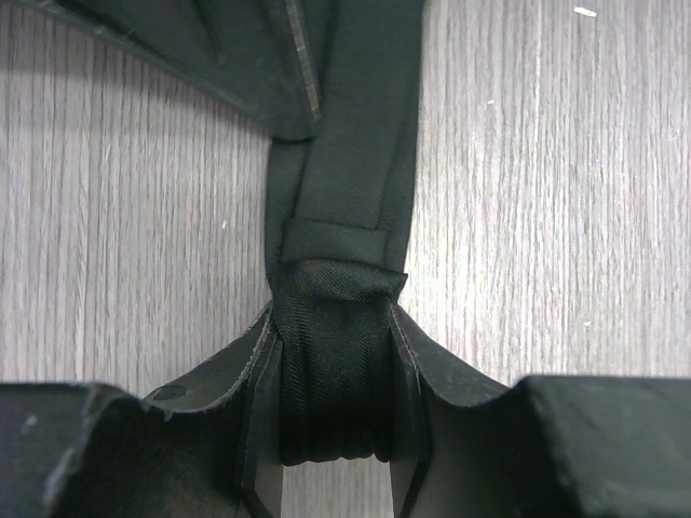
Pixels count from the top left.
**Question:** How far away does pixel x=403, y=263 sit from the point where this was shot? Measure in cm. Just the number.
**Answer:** 15.4

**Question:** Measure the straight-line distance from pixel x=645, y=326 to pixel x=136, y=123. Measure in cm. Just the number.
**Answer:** 20.7

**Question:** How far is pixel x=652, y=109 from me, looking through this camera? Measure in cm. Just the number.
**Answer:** 16.6

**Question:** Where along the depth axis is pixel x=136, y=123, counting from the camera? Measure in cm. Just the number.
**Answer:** 15.3

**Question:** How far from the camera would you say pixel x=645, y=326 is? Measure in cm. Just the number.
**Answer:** 16.3

